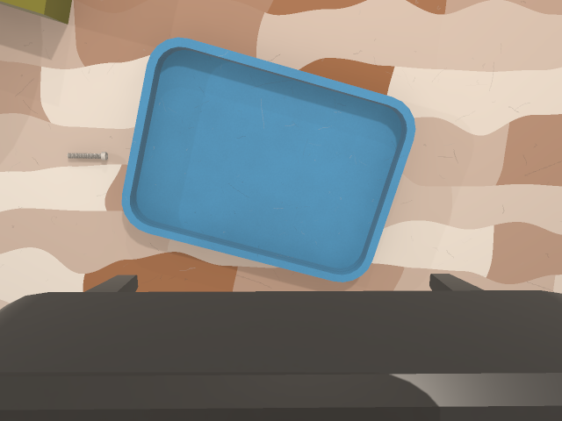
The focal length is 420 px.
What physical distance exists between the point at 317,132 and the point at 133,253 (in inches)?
5.07

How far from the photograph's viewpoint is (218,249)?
233mm

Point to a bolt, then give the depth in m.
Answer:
[101, 155], 0.230 m

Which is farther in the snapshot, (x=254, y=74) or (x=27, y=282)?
(x=27, y=282)

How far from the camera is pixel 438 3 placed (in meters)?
0.216

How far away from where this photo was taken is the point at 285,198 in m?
0.237

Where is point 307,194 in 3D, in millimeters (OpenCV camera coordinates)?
(15, -9, 236)

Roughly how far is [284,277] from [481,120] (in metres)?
0.143

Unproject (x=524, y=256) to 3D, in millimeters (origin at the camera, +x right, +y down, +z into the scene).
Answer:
(144, 27, 247)

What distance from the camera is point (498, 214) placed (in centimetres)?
24.2

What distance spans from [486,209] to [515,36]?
94mm

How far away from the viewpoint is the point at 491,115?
22.9 centimetres

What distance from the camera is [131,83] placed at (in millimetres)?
226

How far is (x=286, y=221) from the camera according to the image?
0.240 m

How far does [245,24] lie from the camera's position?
0.719 ft

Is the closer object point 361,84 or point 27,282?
point 361,84

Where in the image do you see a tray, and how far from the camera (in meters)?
(263, 160), 0.232 meters

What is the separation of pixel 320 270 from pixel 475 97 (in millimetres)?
127
